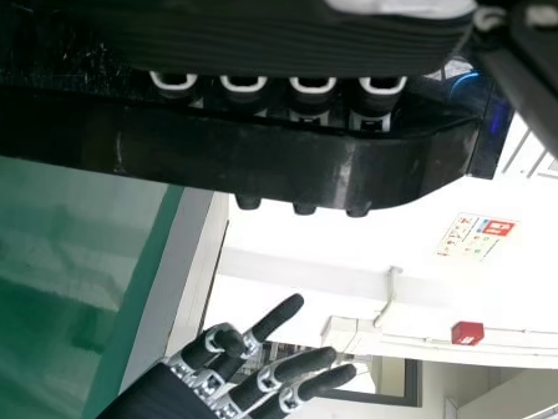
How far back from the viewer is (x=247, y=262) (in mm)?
1197

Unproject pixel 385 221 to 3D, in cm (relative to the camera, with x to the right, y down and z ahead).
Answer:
(22.5, 2.6, 100.8)

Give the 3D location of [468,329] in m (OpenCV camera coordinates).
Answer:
(0.505, 0.329, 1.213)

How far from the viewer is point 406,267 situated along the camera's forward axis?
1130 millimetres

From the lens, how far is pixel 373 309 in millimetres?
1204

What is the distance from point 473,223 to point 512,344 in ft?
1.867

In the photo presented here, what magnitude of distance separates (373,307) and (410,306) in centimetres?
9.6

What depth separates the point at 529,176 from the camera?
0.744 m

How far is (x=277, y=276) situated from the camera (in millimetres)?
1187

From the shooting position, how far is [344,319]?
127.8 cm

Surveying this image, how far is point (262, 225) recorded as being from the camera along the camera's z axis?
1.098m

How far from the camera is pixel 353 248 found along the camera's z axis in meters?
1.107

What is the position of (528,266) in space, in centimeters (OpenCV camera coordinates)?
(58.1, 14.0, 103.1)

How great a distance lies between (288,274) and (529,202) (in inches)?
23.45

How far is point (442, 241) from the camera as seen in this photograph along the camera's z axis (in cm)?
101.5
